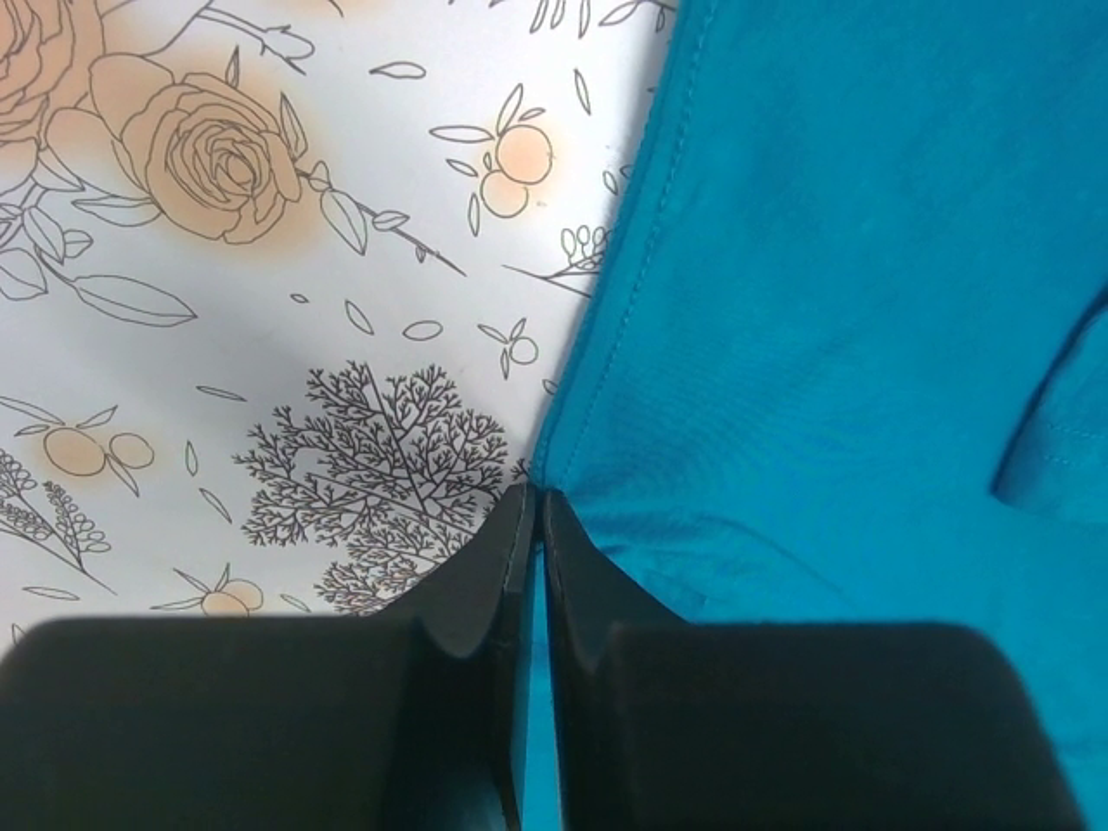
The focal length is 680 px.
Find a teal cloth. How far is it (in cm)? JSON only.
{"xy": [856, 269], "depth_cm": 13.3}
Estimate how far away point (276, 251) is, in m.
0.12
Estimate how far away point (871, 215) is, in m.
0.13
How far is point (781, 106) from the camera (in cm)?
11.8
